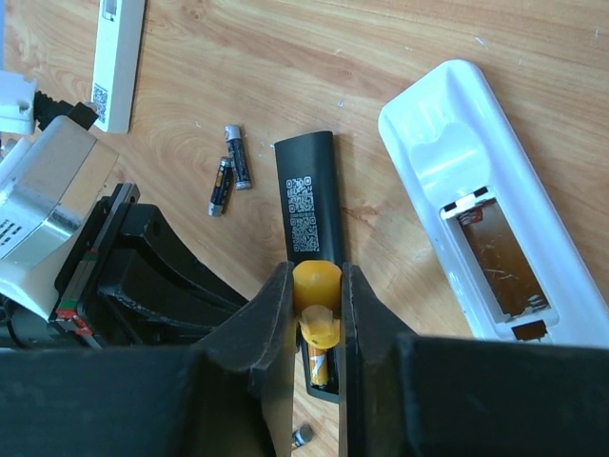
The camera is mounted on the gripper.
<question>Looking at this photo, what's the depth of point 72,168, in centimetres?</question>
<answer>About 13.4 cm</answer>
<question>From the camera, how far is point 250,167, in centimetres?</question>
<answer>About 26.7 cm</answer>
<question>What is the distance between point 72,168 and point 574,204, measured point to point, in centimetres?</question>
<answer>About 18.1 cm</answer>
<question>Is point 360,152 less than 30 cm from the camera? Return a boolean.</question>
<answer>True</answer>
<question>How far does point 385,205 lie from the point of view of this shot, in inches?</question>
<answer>About 8.1 in</answer>
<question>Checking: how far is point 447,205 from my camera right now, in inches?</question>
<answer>About 6.5 in</answer>
